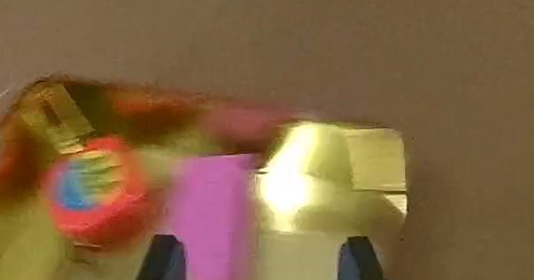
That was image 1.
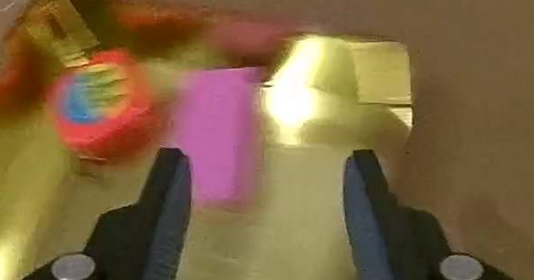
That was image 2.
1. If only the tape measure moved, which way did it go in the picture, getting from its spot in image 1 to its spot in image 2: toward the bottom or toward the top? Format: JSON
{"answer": "toward the top"}
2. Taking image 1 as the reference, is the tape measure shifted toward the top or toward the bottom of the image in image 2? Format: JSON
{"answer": "toward the top"}
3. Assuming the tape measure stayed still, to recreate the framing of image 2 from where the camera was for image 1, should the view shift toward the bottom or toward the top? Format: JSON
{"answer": "toward the bottom"}
